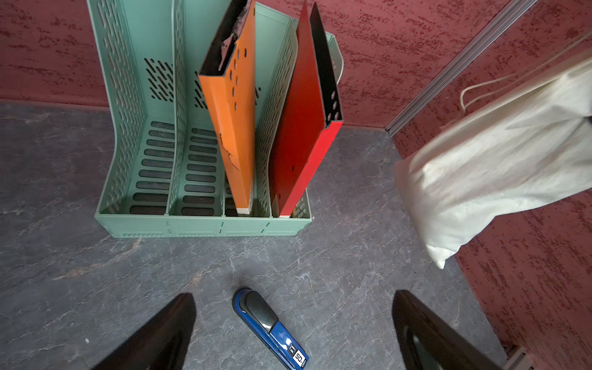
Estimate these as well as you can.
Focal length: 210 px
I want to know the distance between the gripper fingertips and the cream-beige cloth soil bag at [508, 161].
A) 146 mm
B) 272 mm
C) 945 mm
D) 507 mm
B)
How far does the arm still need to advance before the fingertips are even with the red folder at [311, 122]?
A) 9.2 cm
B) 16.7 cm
B)
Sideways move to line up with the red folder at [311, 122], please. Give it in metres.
Right by 0.019 m
